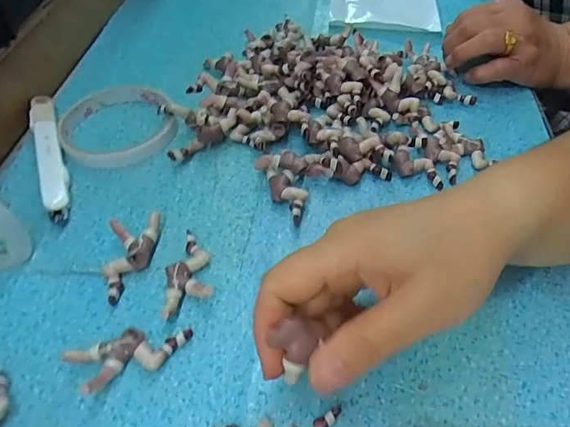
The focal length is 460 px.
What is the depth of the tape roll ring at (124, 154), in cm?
35.8
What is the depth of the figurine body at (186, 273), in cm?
27.2
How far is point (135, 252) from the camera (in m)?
0.268
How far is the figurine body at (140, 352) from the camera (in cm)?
23.7
